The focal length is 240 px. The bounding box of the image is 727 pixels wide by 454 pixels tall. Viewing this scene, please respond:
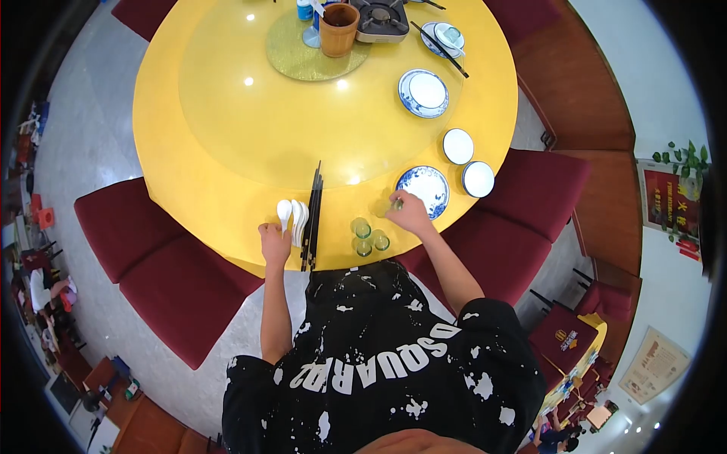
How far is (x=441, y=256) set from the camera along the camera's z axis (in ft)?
1.580

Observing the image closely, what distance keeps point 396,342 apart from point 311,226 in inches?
17.68

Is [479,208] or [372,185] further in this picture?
[479,208]

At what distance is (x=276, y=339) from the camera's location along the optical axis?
43.9cm

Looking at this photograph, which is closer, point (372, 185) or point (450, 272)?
point (450, 272)

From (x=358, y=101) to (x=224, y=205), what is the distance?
0.501m

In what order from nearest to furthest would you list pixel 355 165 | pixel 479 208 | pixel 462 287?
pixel 462 287 < pixel 355 165 < pixel 479 208

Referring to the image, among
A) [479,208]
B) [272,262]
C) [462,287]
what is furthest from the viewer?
[479,208]

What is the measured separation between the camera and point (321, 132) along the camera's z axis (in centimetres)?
61.5

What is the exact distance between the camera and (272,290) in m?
0.511

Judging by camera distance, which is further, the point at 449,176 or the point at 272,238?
the point at 449,176

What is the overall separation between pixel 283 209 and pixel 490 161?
2.253 feet

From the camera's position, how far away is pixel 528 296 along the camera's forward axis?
1.846 meters

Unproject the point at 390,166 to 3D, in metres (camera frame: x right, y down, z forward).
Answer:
(0.085, -0.167, 0.660)

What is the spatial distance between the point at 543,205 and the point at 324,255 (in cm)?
75.4

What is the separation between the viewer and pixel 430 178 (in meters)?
0.659

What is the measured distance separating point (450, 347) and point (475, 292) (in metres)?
0.233

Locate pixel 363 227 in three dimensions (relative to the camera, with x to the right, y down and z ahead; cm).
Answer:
(0.7, 0.8, 64.8)

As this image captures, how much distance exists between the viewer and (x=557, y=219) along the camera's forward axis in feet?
1.937

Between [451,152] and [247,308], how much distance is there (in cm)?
169.7

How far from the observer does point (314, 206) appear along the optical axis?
0.652 meters

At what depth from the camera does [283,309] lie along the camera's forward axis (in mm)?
500

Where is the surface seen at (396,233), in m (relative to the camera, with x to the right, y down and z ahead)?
(0.106, 0.027, 0.709)
